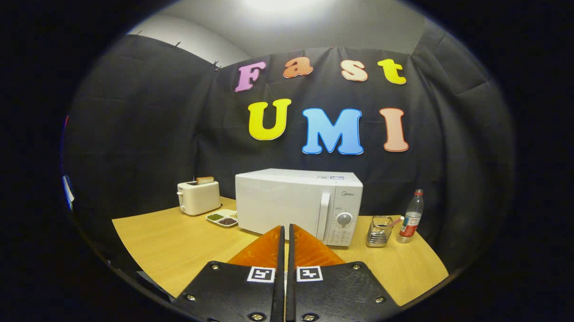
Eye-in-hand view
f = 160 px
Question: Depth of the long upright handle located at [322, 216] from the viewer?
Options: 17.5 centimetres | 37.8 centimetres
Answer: 37.8 centimetres

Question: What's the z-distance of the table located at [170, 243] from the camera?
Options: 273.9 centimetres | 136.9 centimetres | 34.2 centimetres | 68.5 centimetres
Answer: 34.2 centimetres

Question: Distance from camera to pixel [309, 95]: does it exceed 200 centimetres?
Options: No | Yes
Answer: No

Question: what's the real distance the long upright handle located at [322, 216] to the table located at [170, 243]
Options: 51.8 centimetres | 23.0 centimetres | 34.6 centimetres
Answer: 51.8 centimetres

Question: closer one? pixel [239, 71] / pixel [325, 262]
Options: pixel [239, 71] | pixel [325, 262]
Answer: pixel [325, 262]

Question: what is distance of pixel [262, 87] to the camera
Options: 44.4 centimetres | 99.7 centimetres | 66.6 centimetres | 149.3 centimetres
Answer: 99.7 centimetres

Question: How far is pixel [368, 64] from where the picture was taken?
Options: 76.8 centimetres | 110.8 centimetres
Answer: 76.8 centimetres

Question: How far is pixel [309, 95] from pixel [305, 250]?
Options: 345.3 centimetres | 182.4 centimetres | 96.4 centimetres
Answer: 96.4 centimetres

